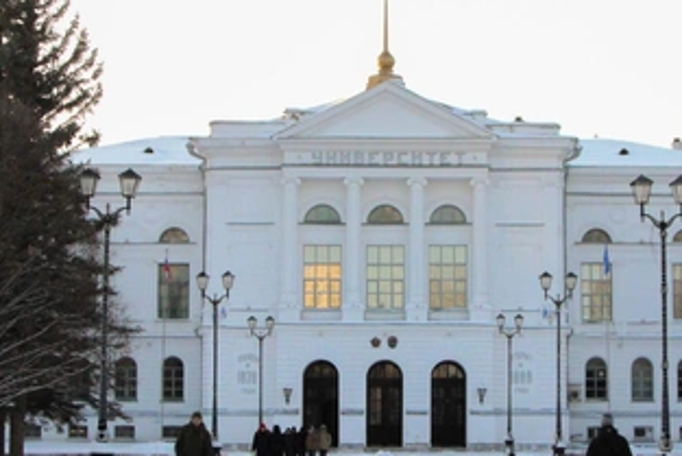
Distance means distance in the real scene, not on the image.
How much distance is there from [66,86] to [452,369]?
2874cm

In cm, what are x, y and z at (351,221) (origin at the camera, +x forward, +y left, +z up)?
(6186, -55, 32)

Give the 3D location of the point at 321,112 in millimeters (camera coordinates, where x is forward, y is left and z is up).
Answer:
(61994, 954, 5687)

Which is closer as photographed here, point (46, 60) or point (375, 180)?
point (46, 60)

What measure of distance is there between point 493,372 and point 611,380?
7.80 m

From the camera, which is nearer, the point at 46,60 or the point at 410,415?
the point at 46,60

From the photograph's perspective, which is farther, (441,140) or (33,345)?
(441,140)

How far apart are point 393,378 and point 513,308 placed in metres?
6.97

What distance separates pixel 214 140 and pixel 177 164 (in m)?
4.56

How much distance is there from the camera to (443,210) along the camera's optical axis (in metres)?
62.9

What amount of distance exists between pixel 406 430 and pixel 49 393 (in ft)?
93.4

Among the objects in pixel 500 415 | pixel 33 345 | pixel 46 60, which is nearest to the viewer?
pixel 33 345

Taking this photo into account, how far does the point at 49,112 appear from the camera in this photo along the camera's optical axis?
39205mm

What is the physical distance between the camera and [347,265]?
203 ft

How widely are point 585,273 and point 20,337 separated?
41203 mm

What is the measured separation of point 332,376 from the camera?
2429 inches

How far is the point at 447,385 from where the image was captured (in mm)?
61781

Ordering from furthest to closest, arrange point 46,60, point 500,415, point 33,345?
point 500,415, point 46,60, point 33,345

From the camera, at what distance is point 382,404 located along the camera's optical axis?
61.9m

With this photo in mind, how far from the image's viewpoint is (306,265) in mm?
62672

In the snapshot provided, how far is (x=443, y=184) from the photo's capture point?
62624 mm

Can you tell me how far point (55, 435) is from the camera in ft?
215

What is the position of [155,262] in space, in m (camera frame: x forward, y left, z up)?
(66.75, 9.85, -1.87)
